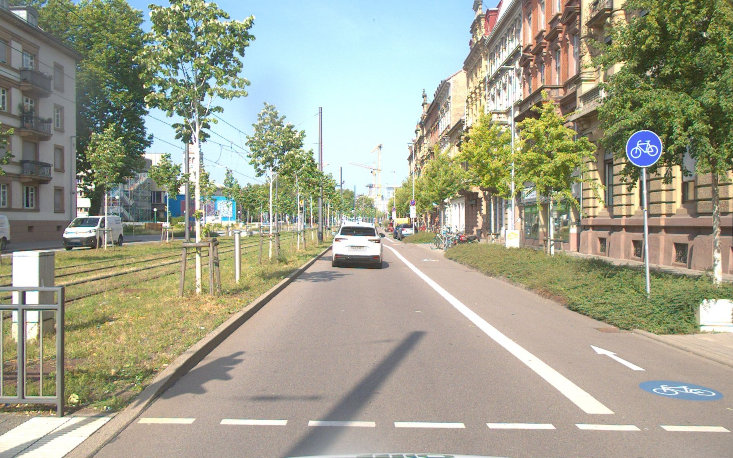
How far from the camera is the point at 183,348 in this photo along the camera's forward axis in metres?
6.88

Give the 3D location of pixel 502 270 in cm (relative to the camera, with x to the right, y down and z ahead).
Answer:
(415, 137, 1964)

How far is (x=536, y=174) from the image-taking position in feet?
72.6

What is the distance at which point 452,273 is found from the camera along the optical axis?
20026 millimetres

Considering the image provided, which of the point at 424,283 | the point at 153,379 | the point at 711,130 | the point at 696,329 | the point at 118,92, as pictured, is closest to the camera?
the point at 153,379

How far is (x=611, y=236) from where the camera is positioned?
27265mm

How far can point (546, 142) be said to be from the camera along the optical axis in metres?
21.6

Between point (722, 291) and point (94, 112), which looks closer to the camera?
point (722, 291)

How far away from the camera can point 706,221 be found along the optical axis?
19.0 m

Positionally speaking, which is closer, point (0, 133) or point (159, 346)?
point (159, 346)

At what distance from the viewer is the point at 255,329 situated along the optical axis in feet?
29.2

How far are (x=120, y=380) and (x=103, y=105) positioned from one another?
5544cm

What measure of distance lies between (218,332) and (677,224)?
1841 centimetres

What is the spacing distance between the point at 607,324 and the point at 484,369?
14.6 feet

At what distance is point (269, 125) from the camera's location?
2173 centimetres

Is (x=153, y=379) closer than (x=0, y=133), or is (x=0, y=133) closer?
(x=153, y=379)

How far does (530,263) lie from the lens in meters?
18.0

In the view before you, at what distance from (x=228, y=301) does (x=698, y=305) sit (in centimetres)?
772

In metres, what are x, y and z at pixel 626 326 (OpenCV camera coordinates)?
(4.15, 1.57, 10.07)

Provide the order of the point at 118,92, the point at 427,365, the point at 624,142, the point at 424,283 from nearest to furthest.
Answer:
1. the point at 427,365
2. the point at 624,142
3. the point at 424,283
4. the point at 118,92

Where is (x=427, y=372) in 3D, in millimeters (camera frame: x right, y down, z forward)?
(571, 1460, 6398)

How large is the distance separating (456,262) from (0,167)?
57.8ft

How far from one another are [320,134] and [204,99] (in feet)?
112
